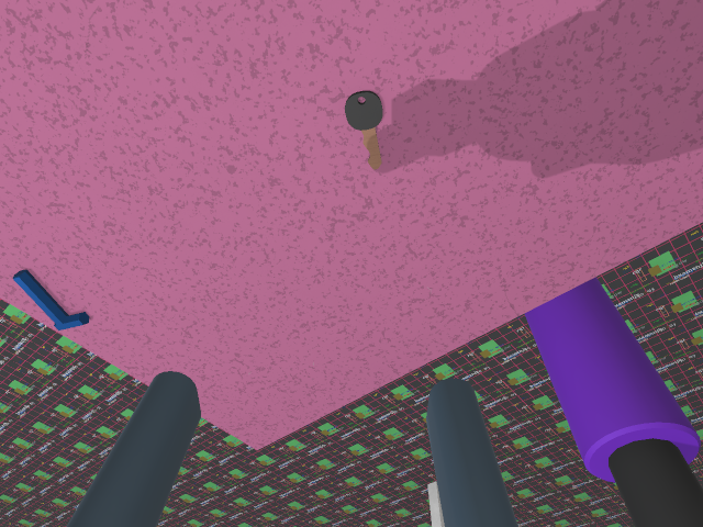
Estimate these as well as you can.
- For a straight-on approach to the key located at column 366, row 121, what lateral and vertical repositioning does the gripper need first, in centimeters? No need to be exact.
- 2 cm to the right, then 5 cm up.
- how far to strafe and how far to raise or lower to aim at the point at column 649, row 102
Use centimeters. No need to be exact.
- 16 cm to the right, then 6 cm up.
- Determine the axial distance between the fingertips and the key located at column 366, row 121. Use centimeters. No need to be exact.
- Approx. 15 cm.
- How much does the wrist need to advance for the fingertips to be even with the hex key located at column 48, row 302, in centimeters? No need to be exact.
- Approx. 17 cm.
